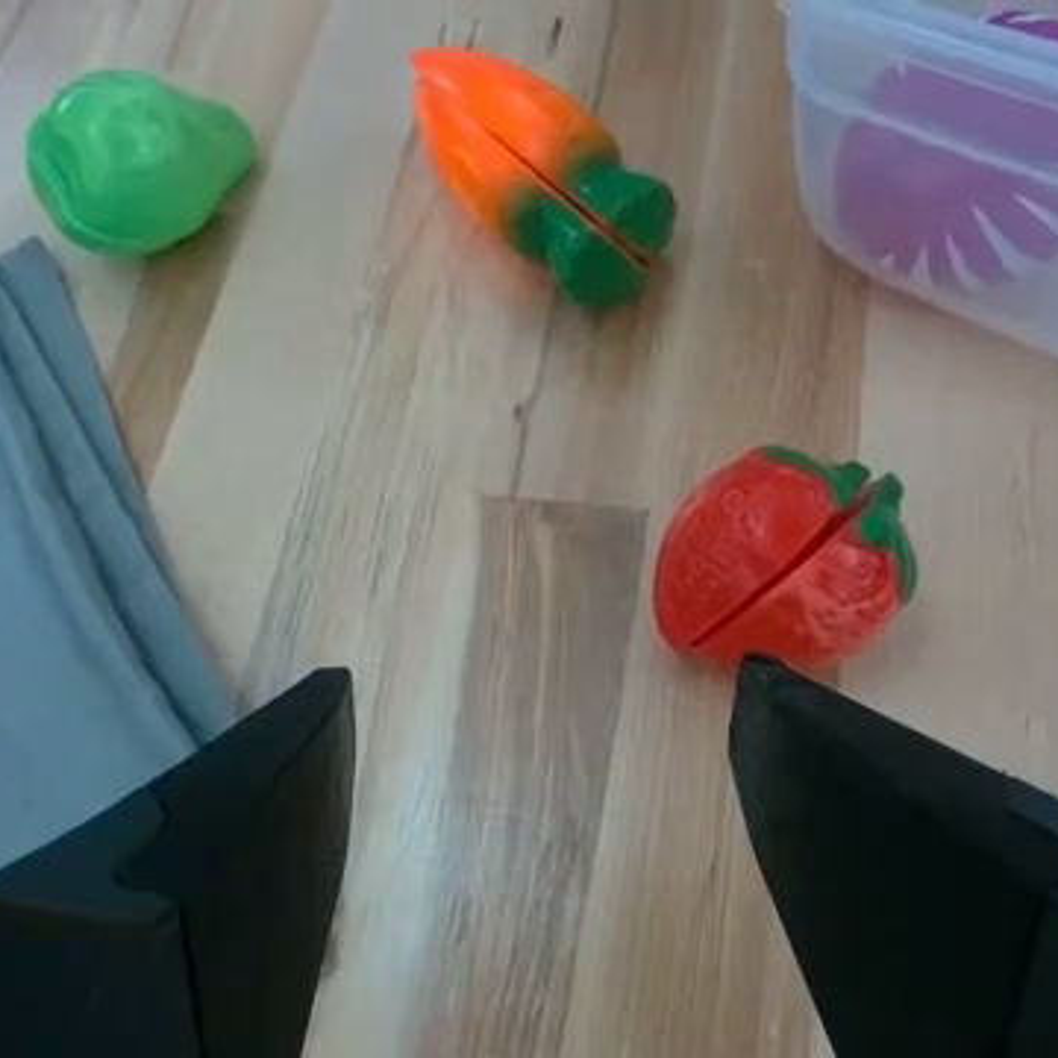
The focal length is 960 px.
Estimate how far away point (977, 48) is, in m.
0.148
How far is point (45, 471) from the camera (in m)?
0.249
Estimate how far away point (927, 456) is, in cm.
21.0
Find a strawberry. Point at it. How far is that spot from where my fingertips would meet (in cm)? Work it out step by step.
Where the fingertips would meet: at (535, 706), depth: about 11.0 cm
Strawberry: at (783, 559), depth: about 16.9 cm
Forward = object depth - fingertip depth = 16.9 - 11.0 = 5.9 cm
Right of the fingertips: about 5.0 cm
Down from the fingertips: about -1.6 cm
Straight-line distance = sqrt(forward^2 + right^2 + down^2) = sqrt(5.9^2 + 5.0^2 + (-1.6)^2) = 7.9 cm
